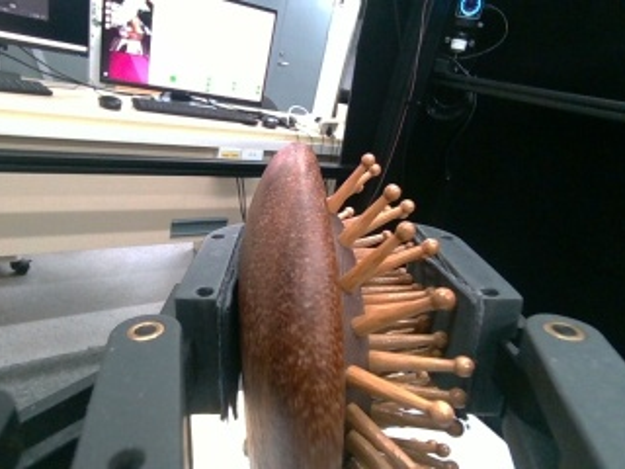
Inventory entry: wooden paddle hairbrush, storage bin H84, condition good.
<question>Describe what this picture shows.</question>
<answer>A dark brown wooden hairbrush with round-tipped wooden bristles is held between two dark gripper fingers, with a desk, monitors and keyboards in the background.</answer>
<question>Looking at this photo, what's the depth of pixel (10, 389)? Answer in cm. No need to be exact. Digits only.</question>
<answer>111</answer>
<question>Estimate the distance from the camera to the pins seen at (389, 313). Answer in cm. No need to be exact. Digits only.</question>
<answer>9</answer>
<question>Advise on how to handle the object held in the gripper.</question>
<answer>Grip it firmly by its solid wooden body and avoid bending or snapping the wooden bristles.</answer>
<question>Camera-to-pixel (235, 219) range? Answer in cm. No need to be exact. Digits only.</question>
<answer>154</answer>
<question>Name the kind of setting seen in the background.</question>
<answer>A lab or office workspace</answer>
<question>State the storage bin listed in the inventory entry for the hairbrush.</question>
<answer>The hairbrush is listed in storage bin H84.</answer>
